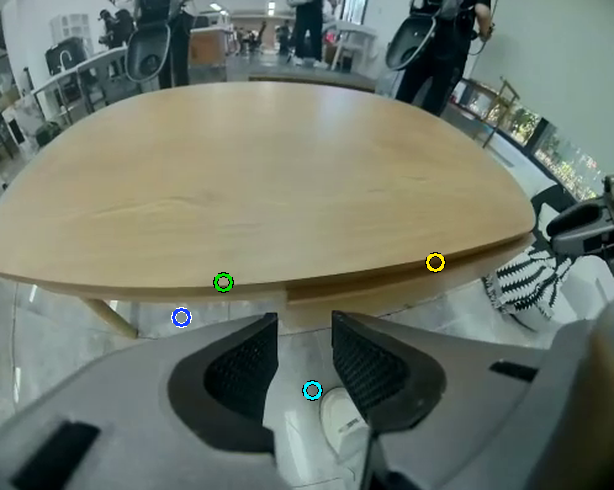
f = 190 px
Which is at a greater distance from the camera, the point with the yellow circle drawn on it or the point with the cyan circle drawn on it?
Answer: the point with the cyan circle drawn on it
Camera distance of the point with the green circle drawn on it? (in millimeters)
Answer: 85 mm
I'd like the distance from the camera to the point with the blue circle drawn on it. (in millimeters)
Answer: 455 mm
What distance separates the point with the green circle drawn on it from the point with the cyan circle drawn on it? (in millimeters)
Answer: 478 mm
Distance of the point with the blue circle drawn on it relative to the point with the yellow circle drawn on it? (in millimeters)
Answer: 585 mm
